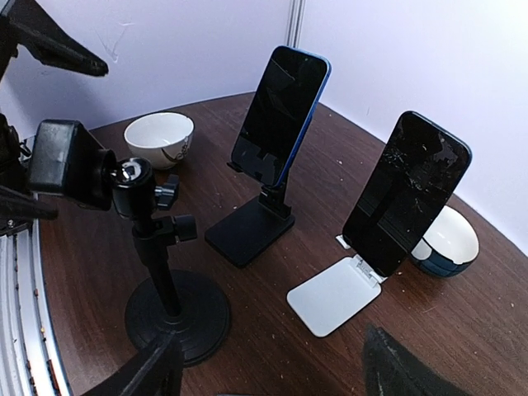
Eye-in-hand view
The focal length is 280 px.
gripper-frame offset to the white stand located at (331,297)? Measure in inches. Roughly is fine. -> Right 3in, down 6in and forward 7in
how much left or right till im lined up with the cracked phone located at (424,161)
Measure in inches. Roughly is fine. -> Right 5in
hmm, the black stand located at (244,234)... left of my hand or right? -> Left
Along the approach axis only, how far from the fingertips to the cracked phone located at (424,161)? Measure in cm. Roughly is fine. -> 13cm
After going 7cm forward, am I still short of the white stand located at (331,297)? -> Yep
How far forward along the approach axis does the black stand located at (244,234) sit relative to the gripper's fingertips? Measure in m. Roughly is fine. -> 0.25m
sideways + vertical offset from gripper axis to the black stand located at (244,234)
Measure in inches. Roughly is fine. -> Left 1in and down 4in
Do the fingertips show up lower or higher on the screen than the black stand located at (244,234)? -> Lower
